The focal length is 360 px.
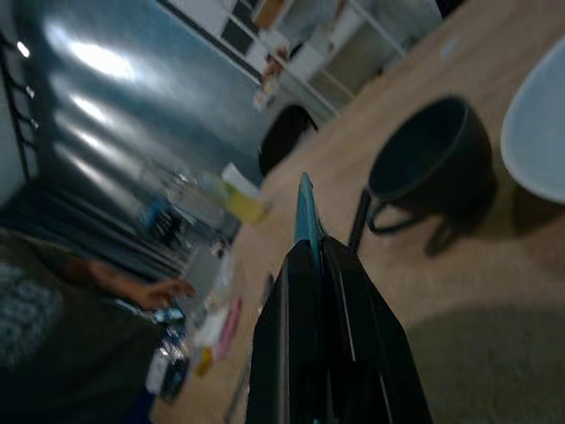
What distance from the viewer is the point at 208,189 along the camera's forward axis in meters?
0.817

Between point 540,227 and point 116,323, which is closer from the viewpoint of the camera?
point 540,227

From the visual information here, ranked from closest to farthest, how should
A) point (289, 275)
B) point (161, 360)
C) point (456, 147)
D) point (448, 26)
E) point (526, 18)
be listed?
point (289, 275), point (456, 147), point (526, 18), point (448, 26), point (161, 360)

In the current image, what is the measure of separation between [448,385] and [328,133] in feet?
2.090

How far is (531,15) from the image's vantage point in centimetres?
33.4

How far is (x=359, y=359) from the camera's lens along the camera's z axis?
6.5cm

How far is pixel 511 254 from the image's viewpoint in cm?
20.1

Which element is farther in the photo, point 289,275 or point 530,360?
point 530,360

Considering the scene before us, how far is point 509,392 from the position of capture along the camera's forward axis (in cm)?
15.8

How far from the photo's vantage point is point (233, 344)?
0.505 meters

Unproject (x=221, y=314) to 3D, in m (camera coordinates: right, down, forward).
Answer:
(-0.111, 0.196, 0.633)

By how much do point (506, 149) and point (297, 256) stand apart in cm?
16.8

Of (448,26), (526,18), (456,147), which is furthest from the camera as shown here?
(448,26)

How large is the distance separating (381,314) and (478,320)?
0.153 m

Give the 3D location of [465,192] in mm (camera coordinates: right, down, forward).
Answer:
(124, -9, 241)

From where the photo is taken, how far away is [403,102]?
49.8 centimetres

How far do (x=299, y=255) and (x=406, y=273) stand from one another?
0.204 m

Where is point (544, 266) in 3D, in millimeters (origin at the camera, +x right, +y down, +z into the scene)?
(133, 32, 180)

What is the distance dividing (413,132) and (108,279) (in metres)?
0.837

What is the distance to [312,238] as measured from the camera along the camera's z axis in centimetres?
10.3

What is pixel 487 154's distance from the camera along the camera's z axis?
0.237 meters

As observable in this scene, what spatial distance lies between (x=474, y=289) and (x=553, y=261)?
4.4 centimetres

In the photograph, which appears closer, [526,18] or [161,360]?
[526,18]
